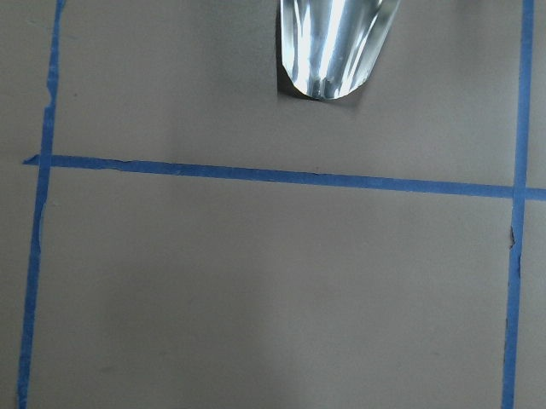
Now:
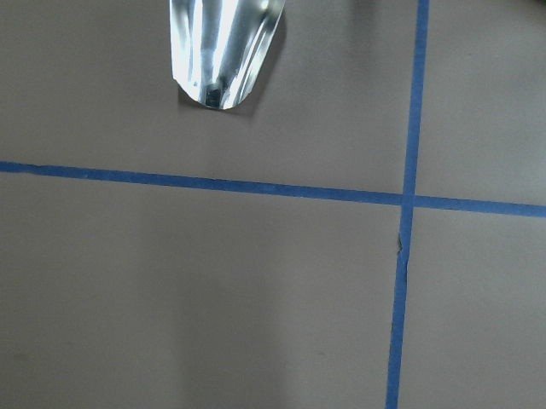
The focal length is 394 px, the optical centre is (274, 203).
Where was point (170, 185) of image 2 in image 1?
[270, 180]
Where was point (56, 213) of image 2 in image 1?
[146, 212]
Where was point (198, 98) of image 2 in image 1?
[305, 89]
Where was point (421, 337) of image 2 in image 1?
[535, 333]
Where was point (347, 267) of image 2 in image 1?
[460, 264]
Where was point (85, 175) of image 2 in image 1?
[178, 171]
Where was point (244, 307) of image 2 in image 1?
[353, 307]
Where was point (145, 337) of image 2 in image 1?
[248, 343]
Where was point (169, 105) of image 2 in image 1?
[267, 95]
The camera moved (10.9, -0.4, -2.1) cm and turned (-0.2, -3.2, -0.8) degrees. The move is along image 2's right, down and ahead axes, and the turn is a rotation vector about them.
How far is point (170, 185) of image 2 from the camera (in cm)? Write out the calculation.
Match in image 1: (270, 180)
Lens distortion: small
Without the rotation = (270, 180) rotated by (0.2, 3.2, 0.8) degrees = (292, 179)
Shift in x = 292 - 170 = 122 px
Pixels from centre = 292 - 274 = 18 px
Depth = (focal length * move right - pixels from centre * move ahead) / shift = (394 * 10.9 - 18 * (-2.1)) / 122 = (4294.6 - (-37.8)) / 122 = 4332.4 / 122 = 35.5 cm
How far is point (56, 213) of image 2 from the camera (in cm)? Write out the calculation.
Match in image 1: (146, 212)
Lens distortion: small
Without the rotation = (146, 212) rotated by (0.2, 3.2, 0.8) degrees = (170, 209)
Shift in x = 170 - 56 = 114 px
Pixels from centre = 170 - 274 = -104 px
Depth = (focal length * move right - pixels from centre * move ahead) / shift = (394 * 10.9 - (-104) * (-2.1)) / 114 = (4294.6 - 218.4) / 114 = 4076.2 / 114 = 35.8 cm
